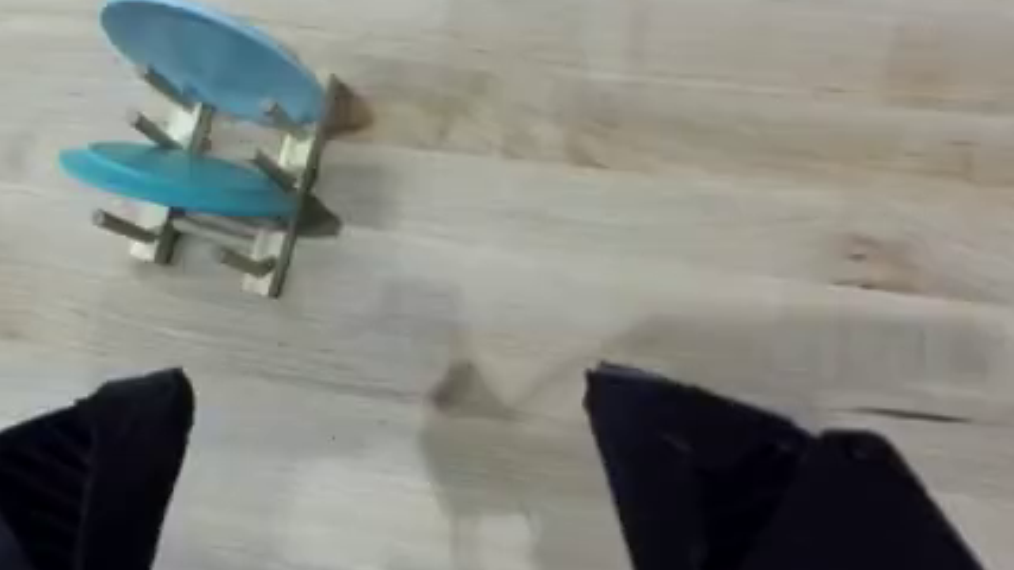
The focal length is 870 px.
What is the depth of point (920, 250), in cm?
41.9
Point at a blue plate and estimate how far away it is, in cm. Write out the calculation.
Location: (222, 62)
Opposite edges: (102, 13), (321, 103)
Span in the image = √((321 - 102)² + (103 - 13)²) = 237 px
Actual span ≈ 10.8 cm
Depth = focal length · actual span / span in the image = 870 · 10.8 / 237 = 39.6 cm
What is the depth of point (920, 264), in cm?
41.9
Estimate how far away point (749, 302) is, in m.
0.432
